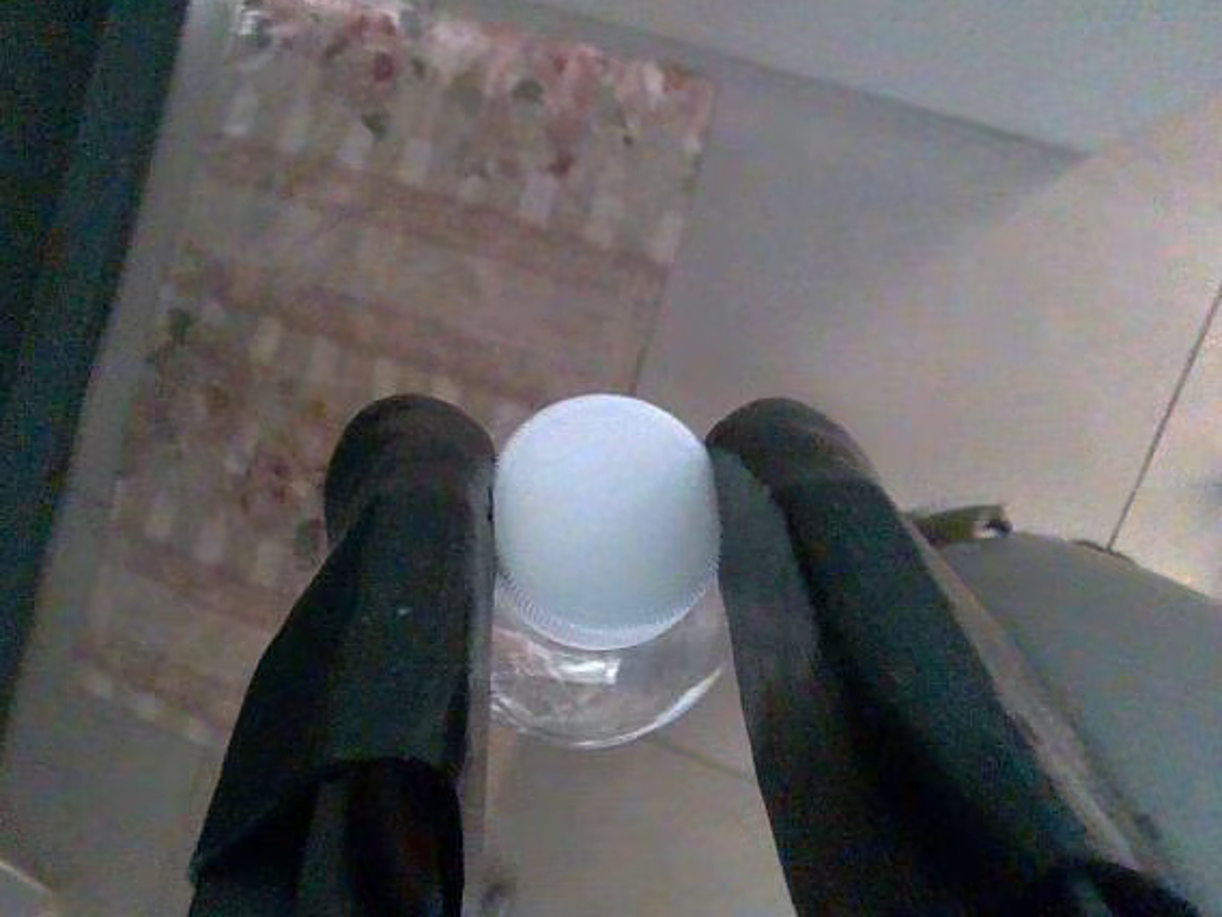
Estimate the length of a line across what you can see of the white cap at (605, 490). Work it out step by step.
True size ≈ 2.8 cm
Endpoints: (605, 394), (605, 649)
Apparent size = 649 - 394 = 255 px
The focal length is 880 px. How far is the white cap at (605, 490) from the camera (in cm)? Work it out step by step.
Distance from the camera = focal length * true size / apparent size = 880 * 2.8 / 255 = 9.7 cm
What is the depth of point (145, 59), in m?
0.683
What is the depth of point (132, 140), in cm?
69.6
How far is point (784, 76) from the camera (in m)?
0.612
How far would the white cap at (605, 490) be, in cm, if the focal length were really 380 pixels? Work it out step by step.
Distance from the camera = focal length * true size / apparent size = 380 * 2.8 / 255 = 4.2 cm
